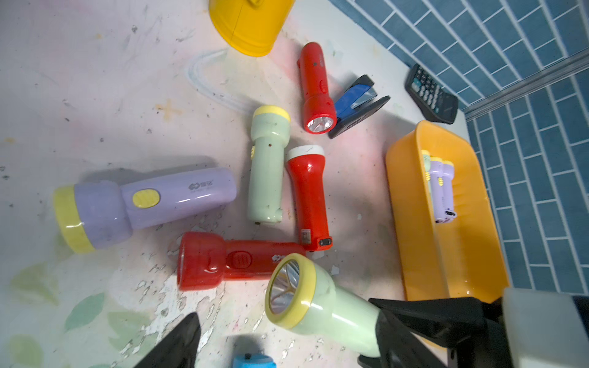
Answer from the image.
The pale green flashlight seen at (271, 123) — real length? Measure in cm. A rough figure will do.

The longest side of the pale green flashlight seen at (271, 123) is approximately 12 cm.

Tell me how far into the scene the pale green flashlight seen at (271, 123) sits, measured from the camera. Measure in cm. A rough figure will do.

Along the camera's viewing axis, the pale green flashlight seen at (271, 123) is 23 cm out.

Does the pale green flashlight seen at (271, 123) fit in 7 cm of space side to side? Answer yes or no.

Yes.

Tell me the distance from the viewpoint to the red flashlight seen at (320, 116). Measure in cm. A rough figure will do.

The distance between the camera and the red flashlight seen at (320, 116) comes out to 28 cm.

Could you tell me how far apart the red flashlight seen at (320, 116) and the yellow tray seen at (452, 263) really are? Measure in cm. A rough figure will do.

Straight-line distance, the red flashlight seen at (320, 116) to the yellow tray seen at (452, 263): 42 cm.

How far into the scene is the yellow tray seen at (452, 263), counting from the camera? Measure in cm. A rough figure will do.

The yellow tray seen at (452, 263) appears at a camera distance of 44 cm.

